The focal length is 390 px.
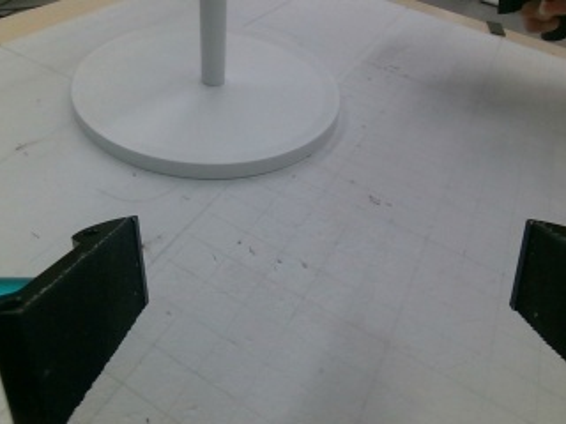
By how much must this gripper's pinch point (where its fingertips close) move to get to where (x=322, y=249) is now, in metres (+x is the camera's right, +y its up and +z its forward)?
(0.011, -0.015, 0.110)

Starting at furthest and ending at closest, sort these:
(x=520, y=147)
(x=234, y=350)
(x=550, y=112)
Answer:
(x=550, y=112), (x=520, y=147), (x=234, y=350)

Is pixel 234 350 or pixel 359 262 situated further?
pixel 359 262

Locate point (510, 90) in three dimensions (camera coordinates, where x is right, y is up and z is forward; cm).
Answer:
(23.5, 12.5, 39.0)

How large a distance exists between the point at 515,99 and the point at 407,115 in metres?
0.138

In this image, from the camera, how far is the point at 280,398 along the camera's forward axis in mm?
166

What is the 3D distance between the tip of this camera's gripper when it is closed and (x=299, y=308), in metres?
0.093

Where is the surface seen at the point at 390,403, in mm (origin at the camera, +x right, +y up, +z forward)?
(48, -86, 169)

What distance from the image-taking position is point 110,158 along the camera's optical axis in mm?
253

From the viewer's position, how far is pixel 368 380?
0.175 m

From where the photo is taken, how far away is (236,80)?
0.318 meters

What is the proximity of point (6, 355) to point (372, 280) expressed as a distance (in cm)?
18.1

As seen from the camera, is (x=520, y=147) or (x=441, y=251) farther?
(x=520, y=147)

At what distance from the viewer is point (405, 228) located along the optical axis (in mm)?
242

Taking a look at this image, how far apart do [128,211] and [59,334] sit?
0.558ft

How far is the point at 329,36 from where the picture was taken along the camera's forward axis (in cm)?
42.4

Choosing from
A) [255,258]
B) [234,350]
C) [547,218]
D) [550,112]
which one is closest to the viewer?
[234,350]

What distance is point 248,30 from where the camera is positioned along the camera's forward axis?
407 millimetres

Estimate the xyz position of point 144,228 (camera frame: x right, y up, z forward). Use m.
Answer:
(-0.078, -0.009, 0.217)

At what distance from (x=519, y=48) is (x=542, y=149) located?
224 millimetres

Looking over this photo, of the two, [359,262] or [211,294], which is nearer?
[211,294]

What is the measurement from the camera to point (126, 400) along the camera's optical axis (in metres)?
0.159

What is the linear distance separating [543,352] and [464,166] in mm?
146

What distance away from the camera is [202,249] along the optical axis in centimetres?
21.3

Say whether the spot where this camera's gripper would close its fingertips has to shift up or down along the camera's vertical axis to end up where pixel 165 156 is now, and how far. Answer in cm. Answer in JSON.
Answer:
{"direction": "up", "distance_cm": 4.3}

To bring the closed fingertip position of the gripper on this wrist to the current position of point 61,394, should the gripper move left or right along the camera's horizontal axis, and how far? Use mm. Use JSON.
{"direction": "left", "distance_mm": 49}

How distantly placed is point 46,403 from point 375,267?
0.596 ft
